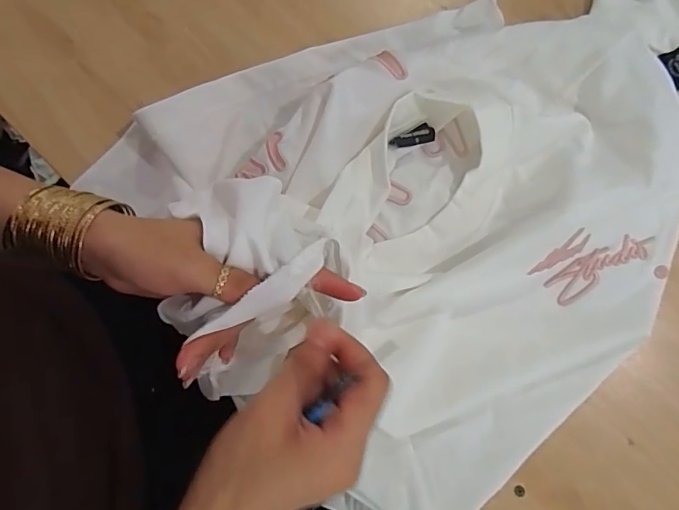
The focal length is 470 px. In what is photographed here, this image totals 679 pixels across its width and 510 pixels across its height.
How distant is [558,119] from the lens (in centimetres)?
39.7

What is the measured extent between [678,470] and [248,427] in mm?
351

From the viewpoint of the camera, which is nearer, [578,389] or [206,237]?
[206,237]

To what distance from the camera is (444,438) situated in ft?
1.273

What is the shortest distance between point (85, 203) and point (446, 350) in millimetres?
291

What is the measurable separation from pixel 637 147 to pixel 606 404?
0.687 feet

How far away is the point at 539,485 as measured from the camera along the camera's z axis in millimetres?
387

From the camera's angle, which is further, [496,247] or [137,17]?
[137,17]

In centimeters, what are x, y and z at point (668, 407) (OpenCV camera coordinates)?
(26.2, 11.9, 39.9)

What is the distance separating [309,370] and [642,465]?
0.306 metres

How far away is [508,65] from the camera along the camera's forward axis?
1.373 ft

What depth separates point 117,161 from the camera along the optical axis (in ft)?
1.412

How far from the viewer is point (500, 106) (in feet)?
1.251

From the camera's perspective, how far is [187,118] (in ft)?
1.285

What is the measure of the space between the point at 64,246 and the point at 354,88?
0.792ft

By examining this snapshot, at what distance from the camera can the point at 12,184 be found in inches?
11.67

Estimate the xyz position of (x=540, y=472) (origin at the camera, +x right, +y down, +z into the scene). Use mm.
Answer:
(155, 166, 388)

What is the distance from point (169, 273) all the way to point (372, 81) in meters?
0.228

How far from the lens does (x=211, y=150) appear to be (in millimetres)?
406

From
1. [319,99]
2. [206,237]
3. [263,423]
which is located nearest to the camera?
[263,423]

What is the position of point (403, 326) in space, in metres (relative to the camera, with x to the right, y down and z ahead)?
(0.052, 0.058, 0.397)

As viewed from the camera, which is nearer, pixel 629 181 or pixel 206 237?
pixel 206 237

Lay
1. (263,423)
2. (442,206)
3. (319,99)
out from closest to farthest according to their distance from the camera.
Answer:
(263,423)
(319,99)
(442,206)
